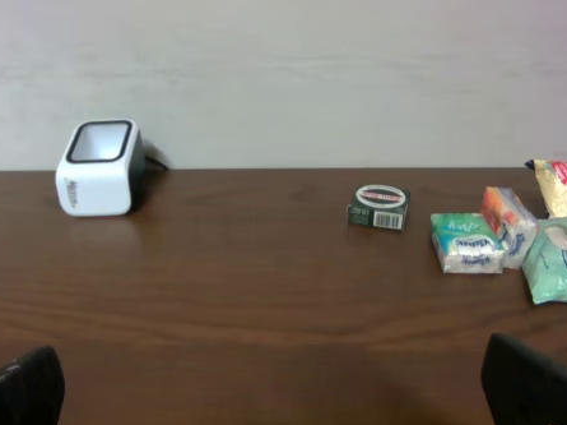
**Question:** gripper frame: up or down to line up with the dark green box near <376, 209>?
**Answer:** down

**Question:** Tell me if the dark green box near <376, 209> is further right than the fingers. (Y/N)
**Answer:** Y

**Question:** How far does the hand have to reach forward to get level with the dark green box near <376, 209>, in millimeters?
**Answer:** 351 millimeters

